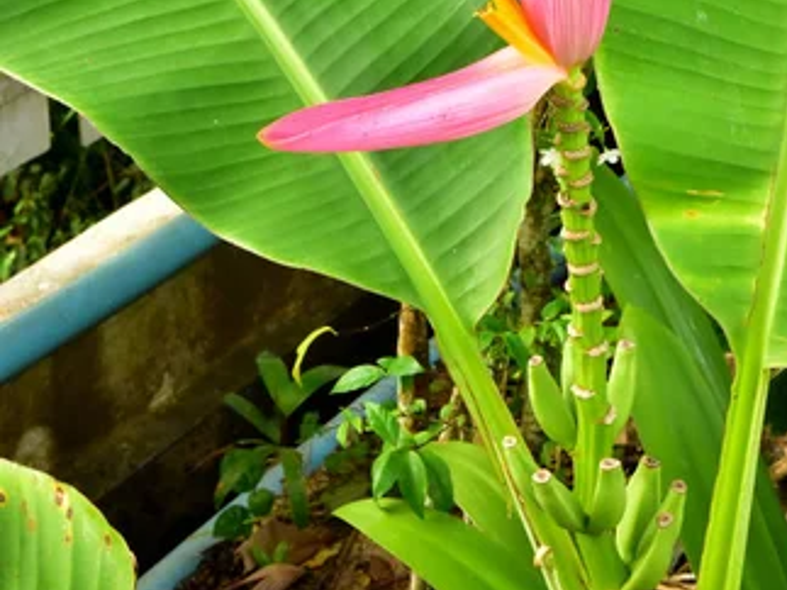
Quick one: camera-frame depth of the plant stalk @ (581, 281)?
127 centimeters
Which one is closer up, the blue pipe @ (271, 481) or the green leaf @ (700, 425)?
the green leaf
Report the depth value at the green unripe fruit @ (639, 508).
136 centimeters
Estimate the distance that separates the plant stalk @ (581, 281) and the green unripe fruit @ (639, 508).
17 centimeters
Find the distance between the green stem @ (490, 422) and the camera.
144 centimeters
